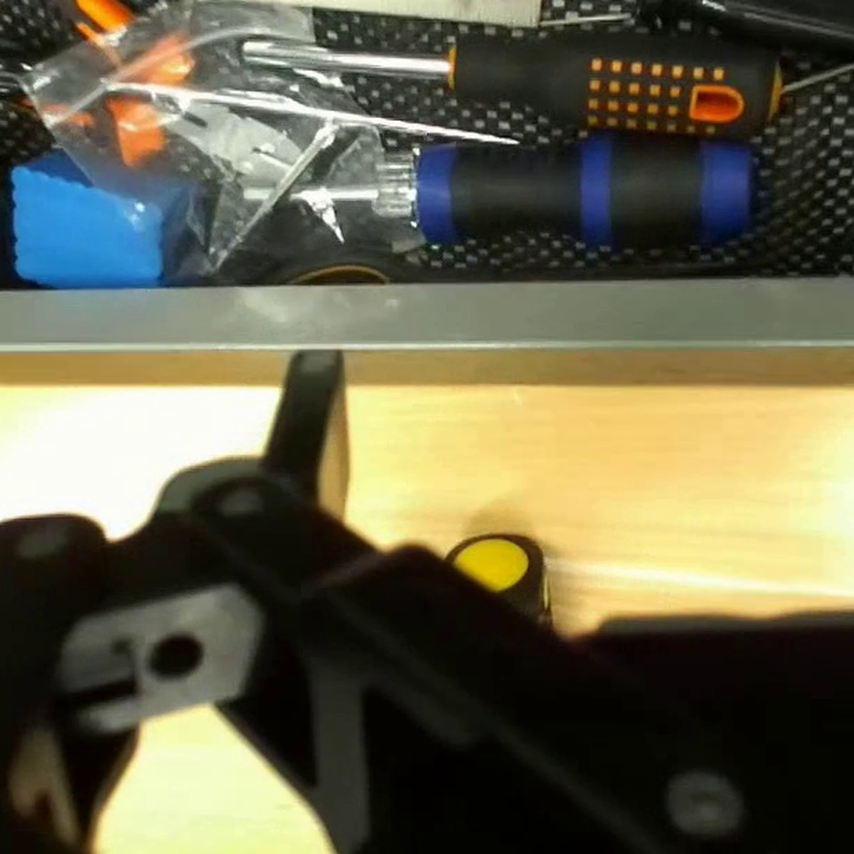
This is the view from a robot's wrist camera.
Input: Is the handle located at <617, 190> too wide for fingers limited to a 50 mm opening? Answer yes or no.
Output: no
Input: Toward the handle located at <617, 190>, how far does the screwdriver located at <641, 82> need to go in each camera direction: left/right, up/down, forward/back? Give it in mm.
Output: left: 7 mm, then down: 38 mm, then forward: 12 mm
